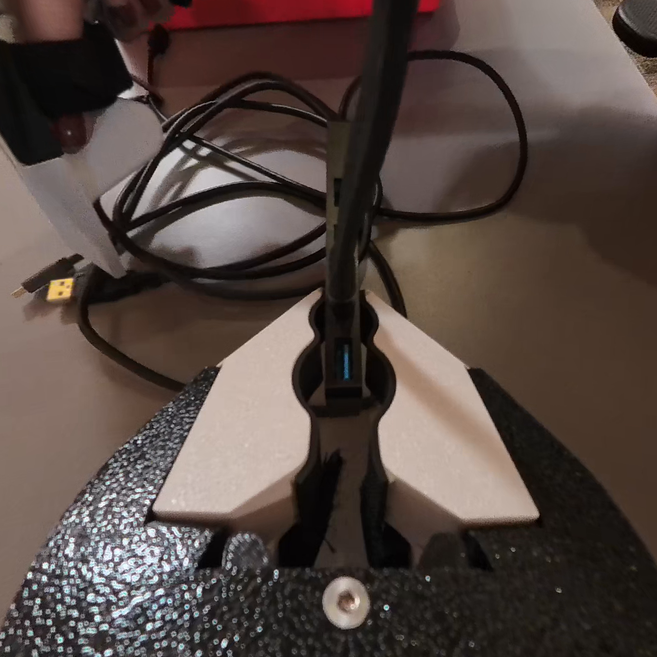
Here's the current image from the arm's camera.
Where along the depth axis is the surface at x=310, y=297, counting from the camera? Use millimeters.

Roughly 124 millimeters

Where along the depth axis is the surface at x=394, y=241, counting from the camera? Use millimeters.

Roughly 208 millimeters

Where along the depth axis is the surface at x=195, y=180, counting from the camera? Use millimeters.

Roughly 244 millimeters

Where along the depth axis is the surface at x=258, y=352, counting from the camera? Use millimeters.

Roughly 101 millimeters

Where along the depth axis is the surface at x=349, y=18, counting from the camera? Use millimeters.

Roughly 313 millimeters

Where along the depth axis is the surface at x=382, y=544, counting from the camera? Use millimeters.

Roughly 143 millimeters

